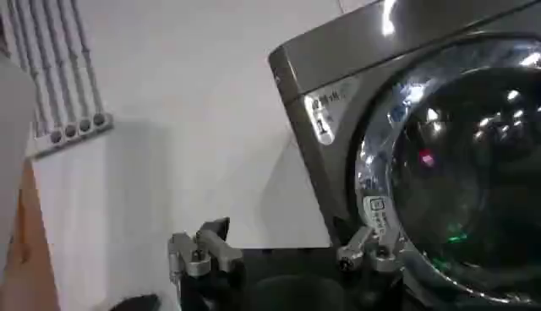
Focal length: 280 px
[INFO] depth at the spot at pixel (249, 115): 154 cm
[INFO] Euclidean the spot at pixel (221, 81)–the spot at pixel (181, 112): 30 cm
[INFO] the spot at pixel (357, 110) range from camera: 62 cm
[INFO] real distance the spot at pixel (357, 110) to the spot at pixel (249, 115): 98 cm
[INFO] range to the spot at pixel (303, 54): 66 cm
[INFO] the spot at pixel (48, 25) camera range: 185 cm
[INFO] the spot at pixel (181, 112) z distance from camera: 162 cm
